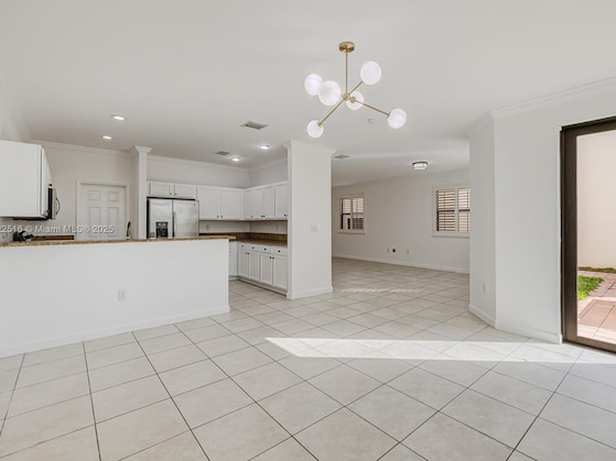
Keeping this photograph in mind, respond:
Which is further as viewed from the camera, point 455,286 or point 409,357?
point 455,286

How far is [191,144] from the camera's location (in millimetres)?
5387

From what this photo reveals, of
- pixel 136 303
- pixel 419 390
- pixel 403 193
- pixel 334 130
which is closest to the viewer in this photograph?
pixel 419 390

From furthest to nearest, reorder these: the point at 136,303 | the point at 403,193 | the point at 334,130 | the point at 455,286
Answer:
the point at 403,193 > the point at 455,286 > the point at 334,130 > the point at 136,303

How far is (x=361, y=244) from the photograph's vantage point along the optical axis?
1020cm

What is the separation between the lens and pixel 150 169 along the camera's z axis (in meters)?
6.40

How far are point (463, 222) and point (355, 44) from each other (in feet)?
20.8

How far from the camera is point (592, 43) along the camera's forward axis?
2.21 metres

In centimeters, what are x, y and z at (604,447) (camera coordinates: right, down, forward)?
(164, 120, 165)

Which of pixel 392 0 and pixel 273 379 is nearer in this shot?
pixel 392 0

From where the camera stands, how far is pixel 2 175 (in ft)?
10.2

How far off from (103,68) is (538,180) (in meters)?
4.34

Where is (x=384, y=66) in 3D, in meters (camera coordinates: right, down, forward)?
(0.65, -1.39, 2.63)

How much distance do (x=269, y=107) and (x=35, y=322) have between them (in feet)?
10.7

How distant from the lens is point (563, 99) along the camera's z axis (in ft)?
9.91

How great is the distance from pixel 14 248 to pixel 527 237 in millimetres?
5204

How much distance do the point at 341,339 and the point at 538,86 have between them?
319cm

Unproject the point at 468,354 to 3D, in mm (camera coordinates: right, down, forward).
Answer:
(1518, 1171, 2869)

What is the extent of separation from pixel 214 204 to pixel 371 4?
5.57 meters

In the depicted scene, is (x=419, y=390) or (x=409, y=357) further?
(x=409, y=357)

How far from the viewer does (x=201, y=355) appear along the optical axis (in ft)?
9.79

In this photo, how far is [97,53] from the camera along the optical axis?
2575 mm

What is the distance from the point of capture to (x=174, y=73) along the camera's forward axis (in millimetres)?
2875
